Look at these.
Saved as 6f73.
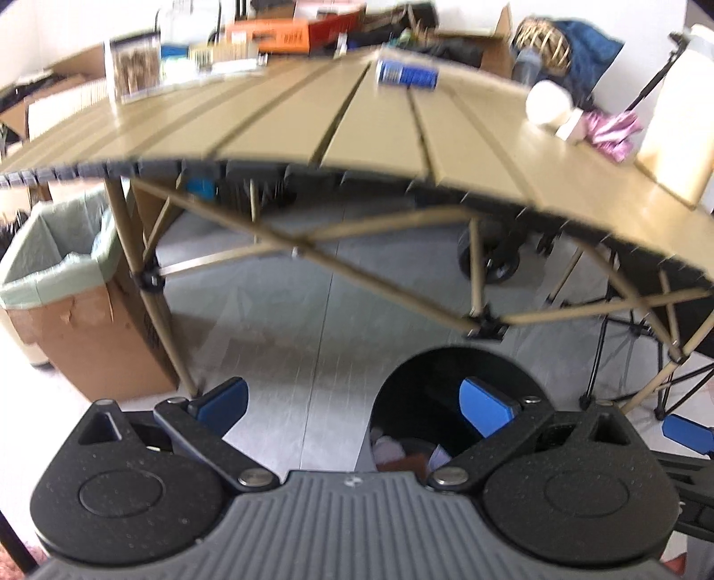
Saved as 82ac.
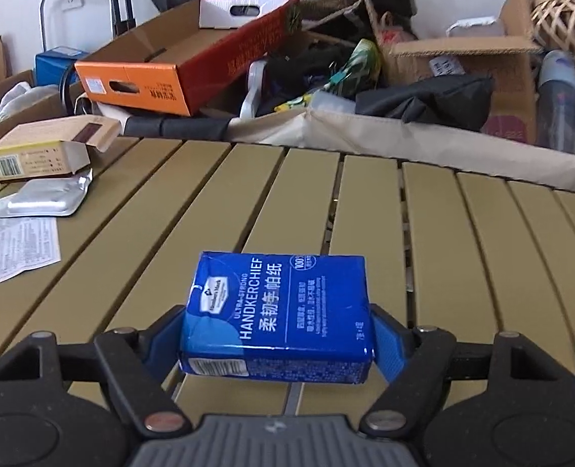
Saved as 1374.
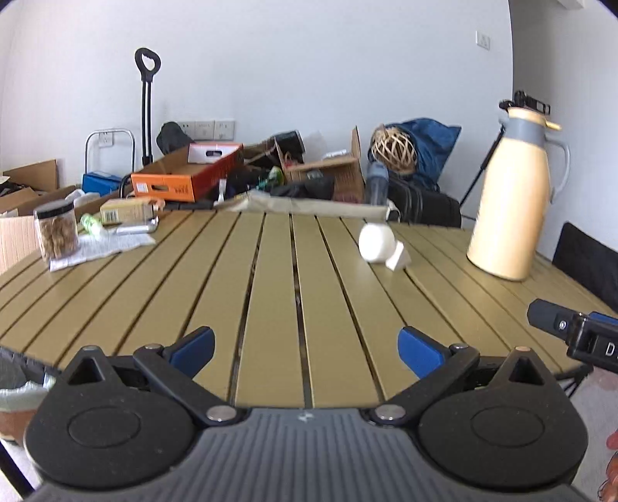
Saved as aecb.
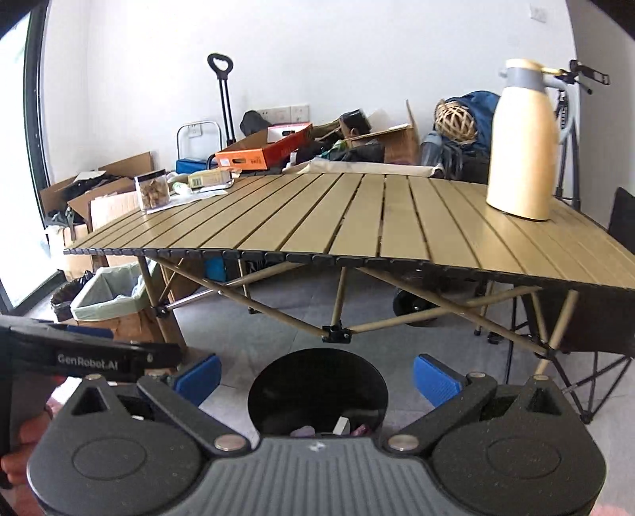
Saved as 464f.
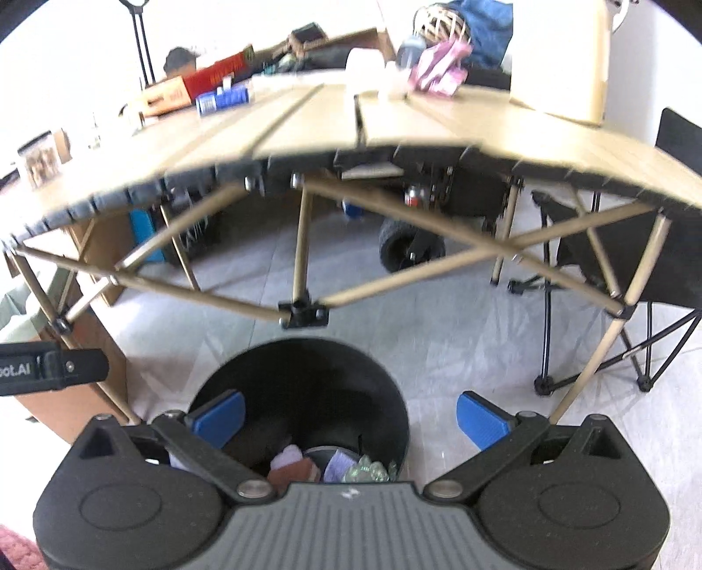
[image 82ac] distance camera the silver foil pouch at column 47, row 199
30 centimetres
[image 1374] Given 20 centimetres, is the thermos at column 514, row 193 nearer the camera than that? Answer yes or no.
no
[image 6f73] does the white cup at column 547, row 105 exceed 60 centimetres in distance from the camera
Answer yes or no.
no
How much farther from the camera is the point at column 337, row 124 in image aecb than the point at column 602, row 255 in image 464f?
78 centimetres
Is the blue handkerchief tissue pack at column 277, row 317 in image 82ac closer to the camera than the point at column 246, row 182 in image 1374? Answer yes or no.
yes
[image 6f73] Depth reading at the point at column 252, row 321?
71 centimetres
